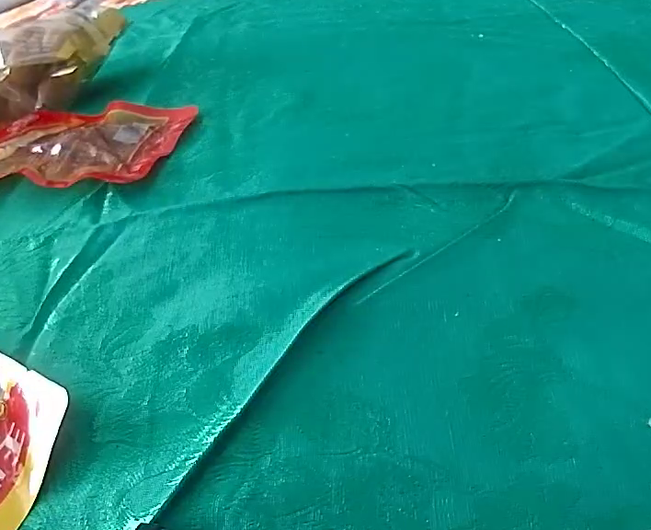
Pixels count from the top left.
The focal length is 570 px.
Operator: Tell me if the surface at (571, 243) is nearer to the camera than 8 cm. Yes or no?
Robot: no
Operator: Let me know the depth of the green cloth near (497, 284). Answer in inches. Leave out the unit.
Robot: 6.3
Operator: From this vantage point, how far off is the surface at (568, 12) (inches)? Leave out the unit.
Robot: 14.4
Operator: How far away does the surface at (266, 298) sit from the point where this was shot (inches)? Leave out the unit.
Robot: 6.6
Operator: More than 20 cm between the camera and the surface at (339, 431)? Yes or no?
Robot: no
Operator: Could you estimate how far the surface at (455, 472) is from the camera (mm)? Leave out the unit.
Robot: 118
